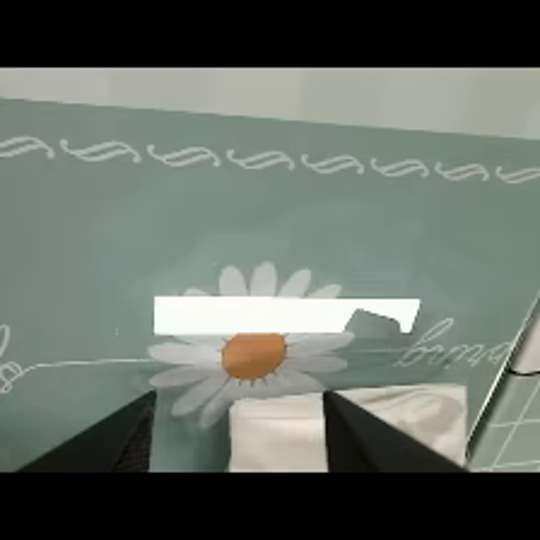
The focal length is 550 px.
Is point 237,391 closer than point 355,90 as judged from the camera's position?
No

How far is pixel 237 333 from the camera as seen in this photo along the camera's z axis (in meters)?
0.321

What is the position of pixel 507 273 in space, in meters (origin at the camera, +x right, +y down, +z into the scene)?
(0.173, -0.017, 0.350)

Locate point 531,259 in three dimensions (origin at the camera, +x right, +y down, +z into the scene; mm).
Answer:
(187, -26, 349)

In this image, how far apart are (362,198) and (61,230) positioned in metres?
0.153

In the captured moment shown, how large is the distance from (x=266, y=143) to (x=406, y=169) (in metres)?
0.080

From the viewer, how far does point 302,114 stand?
255mm

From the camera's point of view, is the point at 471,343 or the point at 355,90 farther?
the point at 471,343

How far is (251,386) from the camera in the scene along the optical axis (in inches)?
13.70

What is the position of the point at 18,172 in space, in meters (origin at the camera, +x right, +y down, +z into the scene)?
(-0.093, -0.055, 0.237)

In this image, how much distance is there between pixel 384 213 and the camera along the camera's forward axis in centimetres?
30.0

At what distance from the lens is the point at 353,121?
0.264 meters

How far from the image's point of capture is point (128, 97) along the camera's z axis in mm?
231

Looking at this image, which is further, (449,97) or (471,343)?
(471,343)

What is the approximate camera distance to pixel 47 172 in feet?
0.789

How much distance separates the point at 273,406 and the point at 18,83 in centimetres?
22.6

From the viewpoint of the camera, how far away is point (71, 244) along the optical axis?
263mm

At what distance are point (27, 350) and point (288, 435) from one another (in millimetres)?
161

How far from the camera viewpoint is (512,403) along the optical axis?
425mm

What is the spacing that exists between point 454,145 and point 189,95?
143mm

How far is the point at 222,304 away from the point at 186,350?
0.119ft
